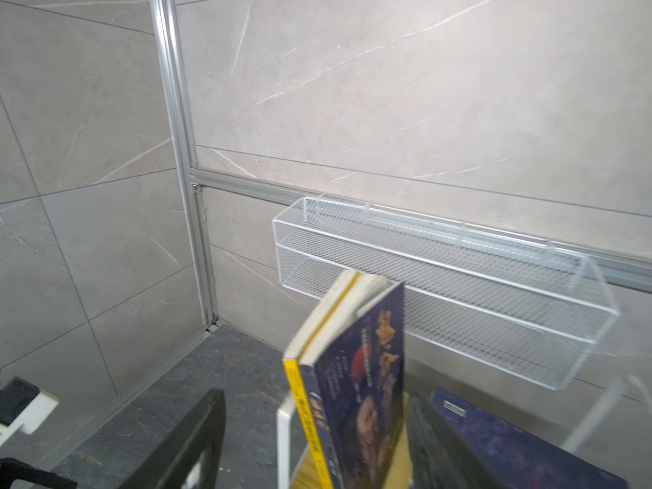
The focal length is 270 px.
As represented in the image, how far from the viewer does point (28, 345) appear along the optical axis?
47.5 cm

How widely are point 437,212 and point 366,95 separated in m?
0.211

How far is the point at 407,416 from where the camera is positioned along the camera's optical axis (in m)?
0.090

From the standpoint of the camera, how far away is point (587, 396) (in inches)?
18.09

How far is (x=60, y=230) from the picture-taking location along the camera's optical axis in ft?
1.579

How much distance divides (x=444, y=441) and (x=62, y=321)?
710 mm

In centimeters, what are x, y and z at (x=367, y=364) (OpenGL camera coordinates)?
(4.2, -11.5, -28.1)

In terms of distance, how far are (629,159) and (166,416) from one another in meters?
0.859

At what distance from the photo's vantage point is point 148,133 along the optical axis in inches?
23.12

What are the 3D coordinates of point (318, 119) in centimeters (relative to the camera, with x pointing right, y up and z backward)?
(-1.5, 21.1, -49.3)

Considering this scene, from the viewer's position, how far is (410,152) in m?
0.444

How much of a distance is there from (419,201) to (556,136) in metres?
0.183

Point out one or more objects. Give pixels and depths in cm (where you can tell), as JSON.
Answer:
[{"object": "yellow-spined paperback", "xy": [295, 380], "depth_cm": 22.0}, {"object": "red-and-gold cover", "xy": [364, 372], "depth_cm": 27.8}, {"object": "white wire mesh basket", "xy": [449, 287]}]

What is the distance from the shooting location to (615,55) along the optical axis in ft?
1.029

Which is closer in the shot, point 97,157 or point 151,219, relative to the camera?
point 97,157

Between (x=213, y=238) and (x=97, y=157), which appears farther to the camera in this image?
(x=213, y=238)

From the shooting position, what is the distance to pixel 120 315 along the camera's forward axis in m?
0.613

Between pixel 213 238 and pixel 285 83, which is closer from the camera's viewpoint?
pixel 285 83
